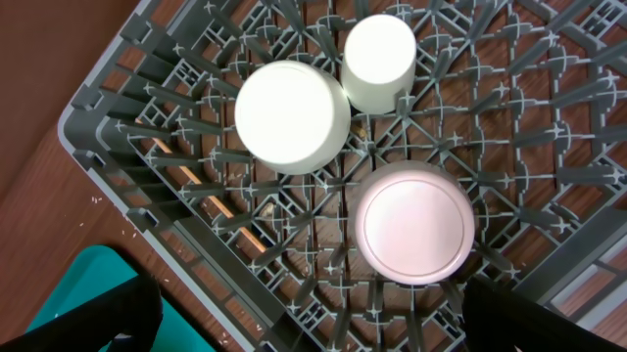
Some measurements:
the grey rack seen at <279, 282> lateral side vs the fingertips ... left
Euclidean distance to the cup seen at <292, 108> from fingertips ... 0.223 m
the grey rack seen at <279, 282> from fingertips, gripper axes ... 0.039 m to the left, 0.207 m down, 0.224 m forward
